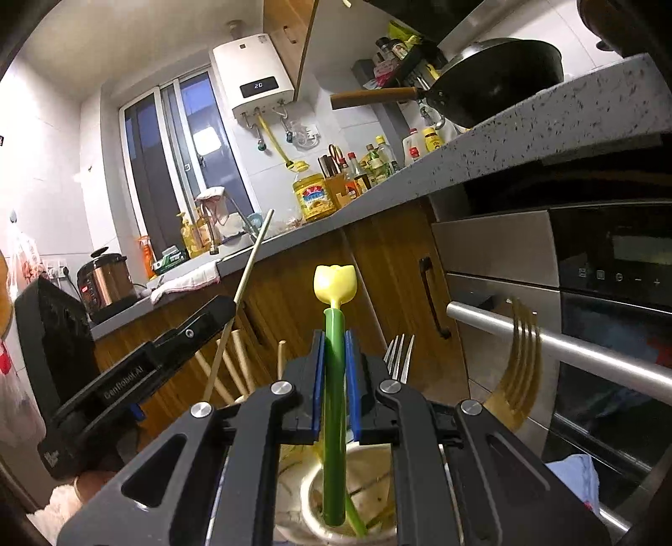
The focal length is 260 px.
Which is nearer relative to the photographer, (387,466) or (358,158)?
(387,466)

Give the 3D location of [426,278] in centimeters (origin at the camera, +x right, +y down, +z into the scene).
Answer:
(14.9, 0.4, 39.8)

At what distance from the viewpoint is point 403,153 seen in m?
1.056

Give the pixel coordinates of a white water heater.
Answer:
(252, 80)

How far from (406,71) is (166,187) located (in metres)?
1.430

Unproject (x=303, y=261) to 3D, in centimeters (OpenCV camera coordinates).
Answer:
(-9.2, -4.3, 79.6)

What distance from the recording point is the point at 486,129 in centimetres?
15.6

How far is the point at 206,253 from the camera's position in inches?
48.09

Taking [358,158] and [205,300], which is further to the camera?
[358,158]

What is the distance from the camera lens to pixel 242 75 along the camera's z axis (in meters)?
1.018

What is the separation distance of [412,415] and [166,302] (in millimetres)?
828

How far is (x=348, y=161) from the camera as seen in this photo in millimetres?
1016

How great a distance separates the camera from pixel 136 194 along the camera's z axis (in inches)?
47.92

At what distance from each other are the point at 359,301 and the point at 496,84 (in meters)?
0.725

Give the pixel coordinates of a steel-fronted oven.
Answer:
(588, 294)

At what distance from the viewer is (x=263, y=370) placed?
2.605ft

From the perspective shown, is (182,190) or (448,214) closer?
(448,214)

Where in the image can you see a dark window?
[177, 156]

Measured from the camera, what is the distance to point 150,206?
125.6 centimetres

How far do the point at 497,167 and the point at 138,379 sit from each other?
10.91 inches
